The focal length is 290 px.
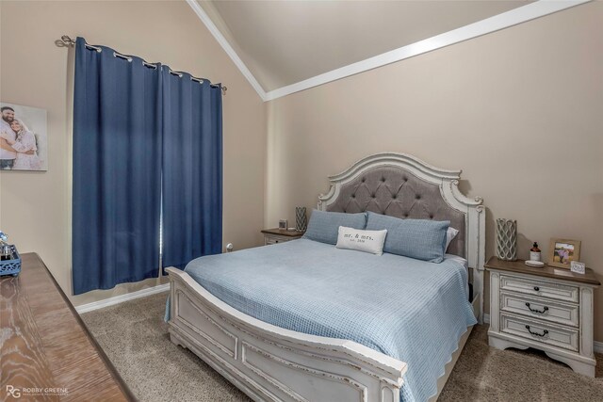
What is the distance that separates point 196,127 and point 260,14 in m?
1.45

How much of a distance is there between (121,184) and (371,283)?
248 cm

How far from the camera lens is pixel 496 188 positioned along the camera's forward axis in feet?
7.86

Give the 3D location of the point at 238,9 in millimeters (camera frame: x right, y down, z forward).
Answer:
(-711, -2171, 3252)

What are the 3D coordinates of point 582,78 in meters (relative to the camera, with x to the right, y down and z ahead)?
(2.01, -0.88, 2.05)

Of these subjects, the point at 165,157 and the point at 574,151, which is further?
the point at 165,157

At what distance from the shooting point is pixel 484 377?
1.72 metres

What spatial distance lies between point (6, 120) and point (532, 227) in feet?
13.8

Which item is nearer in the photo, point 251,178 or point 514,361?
point 514,361

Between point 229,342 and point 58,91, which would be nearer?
point 229,342

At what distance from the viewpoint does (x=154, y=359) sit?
6.26 ft

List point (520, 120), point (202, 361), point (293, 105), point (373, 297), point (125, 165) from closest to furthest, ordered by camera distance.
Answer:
point (373, 297) < point (202, 361) < point (520, 120) < point (125, 165) < point (293, 105)

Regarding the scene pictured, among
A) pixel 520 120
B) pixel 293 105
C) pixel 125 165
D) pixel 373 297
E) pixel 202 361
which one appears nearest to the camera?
pixel 373 297

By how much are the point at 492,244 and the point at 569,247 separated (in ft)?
1.59

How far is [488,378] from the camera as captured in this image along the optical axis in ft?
5.63

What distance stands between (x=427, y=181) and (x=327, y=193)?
3.91 ft

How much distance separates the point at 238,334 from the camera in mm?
1534

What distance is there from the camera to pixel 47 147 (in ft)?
7.99

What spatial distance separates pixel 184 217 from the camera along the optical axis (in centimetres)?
322

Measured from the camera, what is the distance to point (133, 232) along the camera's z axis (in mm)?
2826

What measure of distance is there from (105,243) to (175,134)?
51.5 inches

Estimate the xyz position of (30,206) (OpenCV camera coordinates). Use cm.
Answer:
(-225, 5, 238)

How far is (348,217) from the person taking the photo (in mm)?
2797
